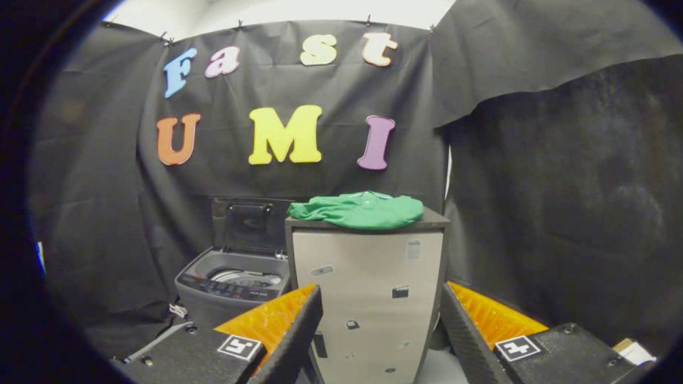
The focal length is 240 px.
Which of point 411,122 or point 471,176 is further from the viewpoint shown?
point 411,122

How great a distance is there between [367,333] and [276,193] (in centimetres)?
83.2

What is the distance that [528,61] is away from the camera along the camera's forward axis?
39.3cm

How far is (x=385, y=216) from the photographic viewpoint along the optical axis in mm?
524

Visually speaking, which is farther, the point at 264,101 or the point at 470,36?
the point at 264,101

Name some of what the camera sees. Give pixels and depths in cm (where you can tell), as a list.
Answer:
- green garment (358, 210): 57.0 cm
- tall grey cabinet (368, 310): 55.0 cm
- grey top-loading washing machine (231, 288): 60.1 cm
- small box (635, 351)

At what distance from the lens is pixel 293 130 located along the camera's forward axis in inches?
43.59

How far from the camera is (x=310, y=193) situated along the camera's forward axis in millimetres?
1163

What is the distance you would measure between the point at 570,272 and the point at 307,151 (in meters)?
1.16

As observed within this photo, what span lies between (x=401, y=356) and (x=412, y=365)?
93 mm

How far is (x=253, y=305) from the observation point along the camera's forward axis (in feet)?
1.74

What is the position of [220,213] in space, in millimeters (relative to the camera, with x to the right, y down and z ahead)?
(-477, 90, 839)

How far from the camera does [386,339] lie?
56.7cm

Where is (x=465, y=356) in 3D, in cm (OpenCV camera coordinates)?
(5.3, 9.1, 7.5)

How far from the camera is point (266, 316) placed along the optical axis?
4.19 inches

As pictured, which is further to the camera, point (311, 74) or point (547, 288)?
point (311, 74)

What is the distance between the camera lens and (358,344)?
22.49 inches

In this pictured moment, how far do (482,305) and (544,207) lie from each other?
61.1 centimetres
